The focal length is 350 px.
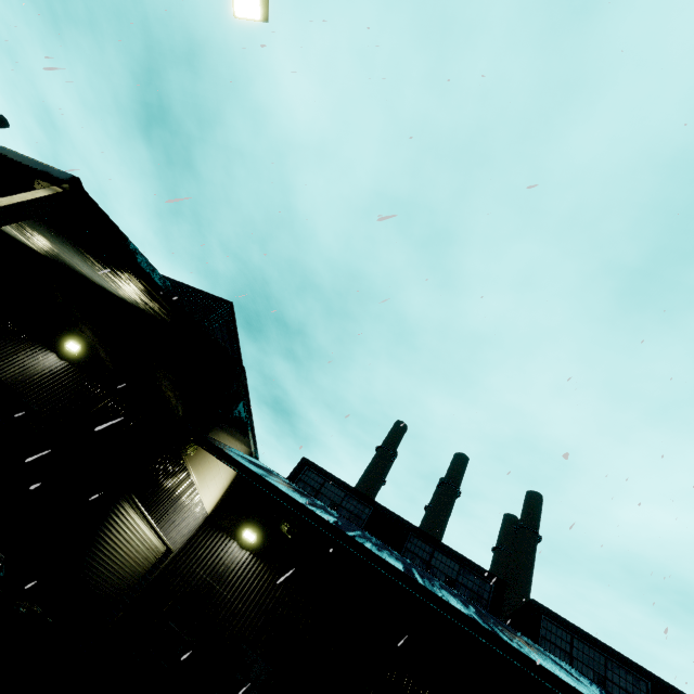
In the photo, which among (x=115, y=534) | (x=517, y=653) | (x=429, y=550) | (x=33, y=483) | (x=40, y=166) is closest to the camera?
(x=40, y=166)

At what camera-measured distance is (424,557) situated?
15.8 m

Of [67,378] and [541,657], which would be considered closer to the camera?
[541,657]

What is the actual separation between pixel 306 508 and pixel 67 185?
23.9 ft

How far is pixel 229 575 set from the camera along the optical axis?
11.9m

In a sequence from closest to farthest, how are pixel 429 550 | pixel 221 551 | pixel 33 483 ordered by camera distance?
pixel 33 483, pixel 221 551, pixel 429 550

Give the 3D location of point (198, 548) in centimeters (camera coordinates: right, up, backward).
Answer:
(-530, -720, -1242)

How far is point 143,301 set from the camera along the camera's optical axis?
9.59 metres

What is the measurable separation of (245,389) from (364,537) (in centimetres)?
584

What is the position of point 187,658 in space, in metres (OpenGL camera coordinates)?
(-4.74, -9.24, -10.28)

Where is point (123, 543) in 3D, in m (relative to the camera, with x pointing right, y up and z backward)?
(-6.34, -5.57, -9.83)

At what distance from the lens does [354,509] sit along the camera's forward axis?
1703cm

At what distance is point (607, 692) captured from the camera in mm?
10203

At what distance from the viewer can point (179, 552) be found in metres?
12.3

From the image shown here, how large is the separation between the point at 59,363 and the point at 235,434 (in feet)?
18.7

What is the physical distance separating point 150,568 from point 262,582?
3.74 meters

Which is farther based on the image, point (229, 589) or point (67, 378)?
point (229, 589)

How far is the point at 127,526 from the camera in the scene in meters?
9.68

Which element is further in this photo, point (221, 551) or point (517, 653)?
point (221, 551)

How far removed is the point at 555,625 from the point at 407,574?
1251cm

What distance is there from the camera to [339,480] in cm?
1786

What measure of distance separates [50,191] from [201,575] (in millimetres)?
12148

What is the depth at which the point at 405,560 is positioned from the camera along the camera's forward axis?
1142cm
